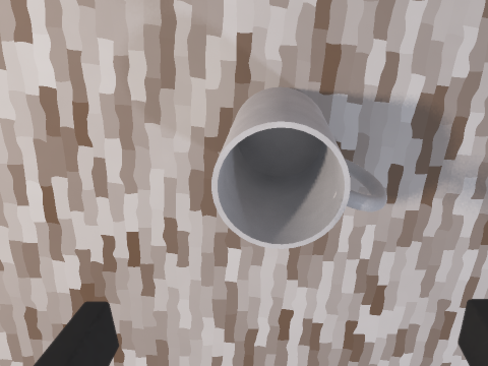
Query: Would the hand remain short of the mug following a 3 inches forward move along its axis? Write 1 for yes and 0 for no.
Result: 1
